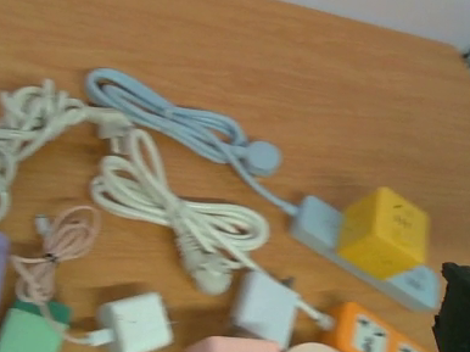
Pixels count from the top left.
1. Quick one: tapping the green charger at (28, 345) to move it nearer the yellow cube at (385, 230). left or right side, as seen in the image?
left
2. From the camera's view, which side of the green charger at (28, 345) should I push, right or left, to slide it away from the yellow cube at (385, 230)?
right
